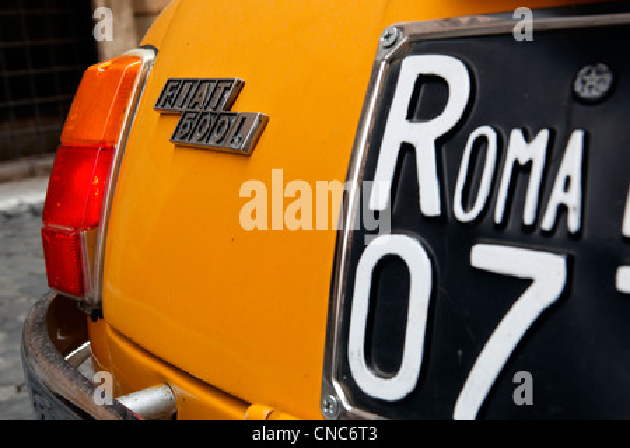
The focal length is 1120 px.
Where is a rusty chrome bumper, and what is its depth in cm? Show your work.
Position in the image: (62, 364)
Endpoints: (38, 301), (81, 419)
Apparent size = √((81 − 38)² + (419 − 301)²) = 126 px
Physical size ≈ 8.4 cm
Distance from the camera = focal length × physical size / apparent size = 1120 × 8.4 / 126 = 74.7 cm
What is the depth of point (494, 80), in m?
0.55
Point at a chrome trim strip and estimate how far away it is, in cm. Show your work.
Position in the image: (114, 175)
Endpoints: (88, 310), (147, 46)
Apparent size = √((147 − 88)² + (310 − 46)²) = 271 px
Physical size ≈ 18.3 cm
Distance from the camera = focal length × physical size / apparent size = 1120 × 18.3 / 271 = 75.6 cm
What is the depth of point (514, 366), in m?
0.54
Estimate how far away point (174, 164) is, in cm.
69.1
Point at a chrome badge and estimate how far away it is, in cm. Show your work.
Position in the image: (210, 115)
Endpoints: (163, 91), (258, 137)
Apparent size = √((258 − 163)² + (137 − 91)²) = 106 px
Physical size ≈ 6.3 cm
Distance from the camera = focal length × physical size / apparent size = 1120 × 6.3 / 106 = 66.6 cm
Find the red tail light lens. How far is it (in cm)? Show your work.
Position in the image: (84, 174)
Endpoints: (56, 289), (112, 59)
Apparent size = √((112 − 56)² + (289 − 59)²) = 237 px
Physical size ≈ 16.1 cm
Distance from the camera = focal length × physical size / apparent size = 1120 × 16.1 / 237 = 76.1 cm
